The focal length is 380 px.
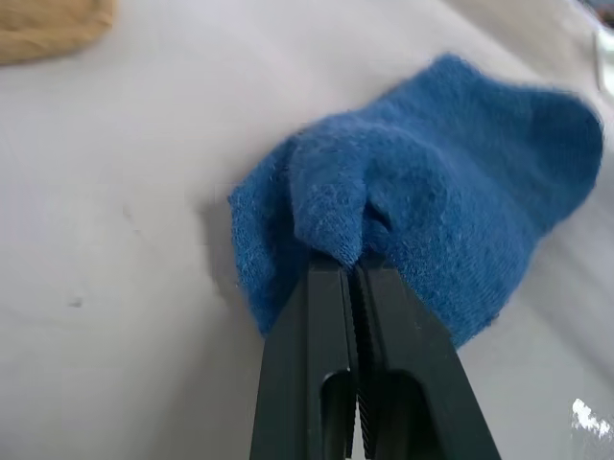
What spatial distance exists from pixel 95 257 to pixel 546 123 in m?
0.190

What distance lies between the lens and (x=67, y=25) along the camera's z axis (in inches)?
4.30

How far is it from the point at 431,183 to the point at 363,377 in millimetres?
61

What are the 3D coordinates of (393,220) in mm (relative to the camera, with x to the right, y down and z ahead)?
(24, -3, 103)

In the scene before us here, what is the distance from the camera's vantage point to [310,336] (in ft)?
0.210

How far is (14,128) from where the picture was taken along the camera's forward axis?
0.304 feet

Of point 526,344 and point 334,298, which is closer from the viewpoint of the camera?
point 334,298

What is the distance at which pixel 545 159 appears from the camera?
0.555 ft

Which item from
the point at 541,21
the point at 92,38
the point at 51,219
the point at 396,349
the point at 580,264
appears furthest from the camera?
the point at 541,21

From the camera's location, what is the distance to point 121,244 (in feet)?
0.293

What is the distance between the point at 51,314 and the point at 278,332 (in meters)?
0.047

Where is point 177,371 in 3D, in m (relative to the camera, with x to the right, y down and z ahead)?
(-0.027, 0.029, 0.079)

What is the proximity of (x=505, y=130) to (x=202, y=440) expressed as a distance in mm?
173

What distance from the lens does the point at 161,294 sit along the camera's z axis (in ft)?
0.284

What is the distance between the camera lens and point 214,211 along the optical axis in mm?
101

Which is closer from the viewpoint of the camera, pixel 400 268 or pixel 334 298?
pixel 334 298

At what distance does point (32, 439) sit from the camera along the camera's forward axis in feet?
0.212

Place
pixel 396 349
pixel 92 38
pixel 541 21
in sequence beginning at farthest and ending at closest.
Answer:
pixel 541 21 > pixel 92 38 > pixel 396 349

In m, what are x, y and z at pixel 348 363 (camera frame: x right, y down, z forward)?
(0.007, 0.021, 0.059)

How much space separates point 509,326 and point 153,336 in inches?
4.01

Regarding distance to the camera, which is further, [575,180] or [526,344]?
[575,180]

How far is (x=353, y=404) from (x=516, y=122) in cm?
16.3

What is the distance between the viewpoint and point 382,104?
15.9cm
